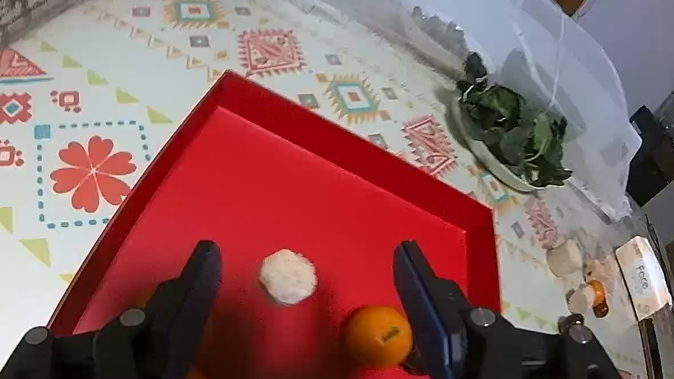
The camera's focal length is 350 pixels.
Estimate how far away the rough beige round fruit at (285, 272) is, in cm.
18.5
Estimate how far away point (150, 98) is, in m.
0.235
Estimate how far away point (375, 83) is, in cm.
37.6
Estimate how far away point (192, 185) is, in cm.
20.3
